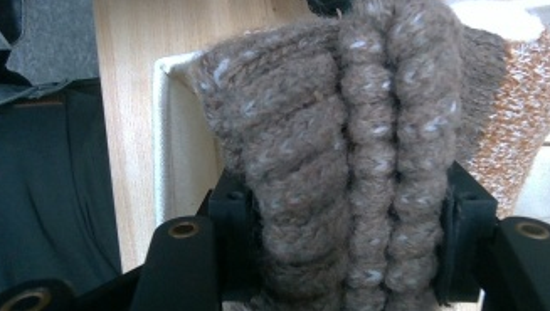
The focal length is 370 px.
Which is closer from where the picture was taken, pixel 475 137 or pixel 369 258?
pixel 369 258

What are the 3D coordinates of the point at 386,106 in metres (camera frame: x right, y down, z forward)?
(0.025, -0.011, 0.078)

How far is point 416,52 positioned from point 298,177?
1.43 inches

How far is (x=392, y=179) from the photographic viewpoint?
0.080 m

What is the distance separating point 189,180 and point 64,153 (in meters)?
0.184

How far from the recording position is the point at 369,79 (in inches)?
3.04

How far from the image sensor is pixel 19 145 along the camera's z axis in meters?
0.295

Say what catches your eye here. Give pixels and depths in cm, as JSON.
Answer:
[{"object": "folded brown knitted cloth", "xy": [345, 152], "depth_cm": 8.0}]

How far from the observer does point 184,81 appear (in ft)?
0.503

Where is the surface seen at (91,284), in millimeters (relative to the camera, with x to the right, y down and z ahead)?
(-136, 97, 286)

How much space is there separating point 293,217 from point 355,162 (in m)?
0.018

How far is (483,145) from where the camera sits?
0.379ft

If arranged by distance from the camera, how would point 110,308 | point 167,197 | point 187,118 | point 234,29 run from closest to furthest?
point 110,308 < point 167,197 < point 187,118 < point 234,29

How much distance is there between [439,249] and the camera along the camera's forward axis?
0.265 feet

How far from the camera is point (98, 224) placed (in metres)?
0.282

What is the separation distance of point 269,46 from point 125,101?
0.602 ft

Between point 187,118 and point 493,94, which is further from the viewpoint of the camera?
point 187,118

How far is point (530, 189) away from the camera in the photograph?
8.38 inches
